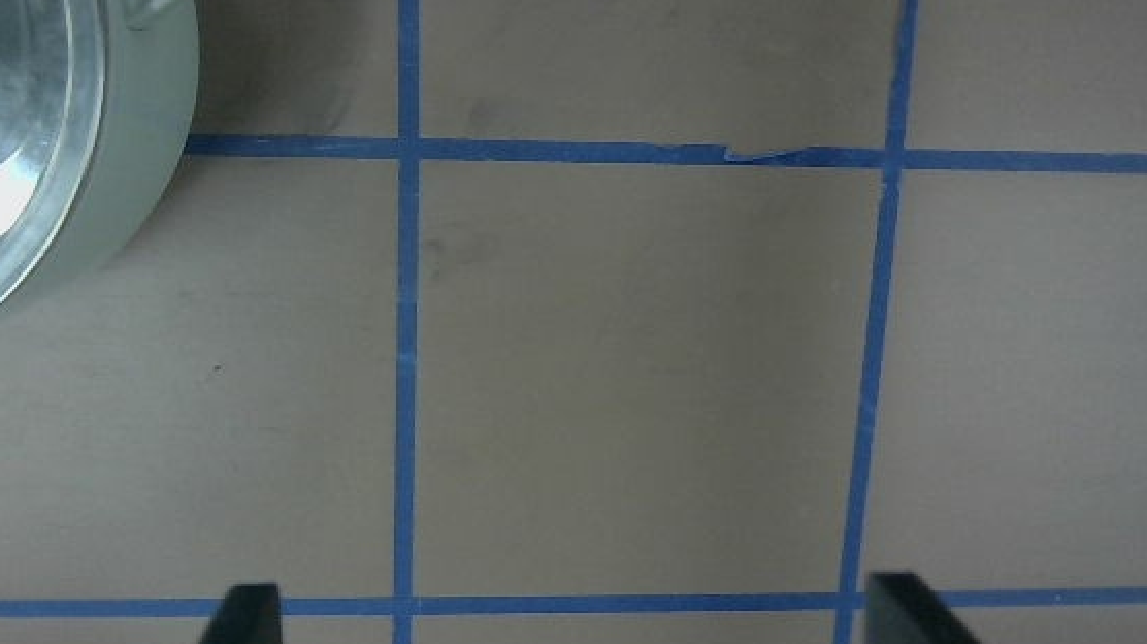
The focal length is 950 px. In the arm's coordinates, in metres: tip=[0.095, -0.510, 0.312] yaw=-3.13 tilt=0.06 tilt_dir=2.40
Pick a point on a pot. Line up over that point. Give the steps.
Pot: pixel (15, 48)
Spot straight below the gripper: (494, 281)
Offset right in the picture ≈ -0.196 m
Offset up in the picture ≈ 0.111 m
Picture right, in the arm's axes = (cos(yaw), sin(yaw)) = (cos(-3.13), sin(-3.13)) = (-1.000, -0.012)
Picture up, in the arm's axes = (-sin(yaw), cos(yaw)) = (0.012, -1.000)
Move = offset right × picture right + offset up × picture up = -0.196 × (-1.000, -0.012) + 0.111 × (0.012, -1.000) = (0.197, -0.109) m
Target = tip + move = (0.095, -0.510) + (0.197, -0.109) = (0.292, -0.619) m
Distance to move = √(0.197² + (-0.109)²) = 0.225 m
Lined up already (within 0.02 m)? 0.225 ≥ 0.02, so no
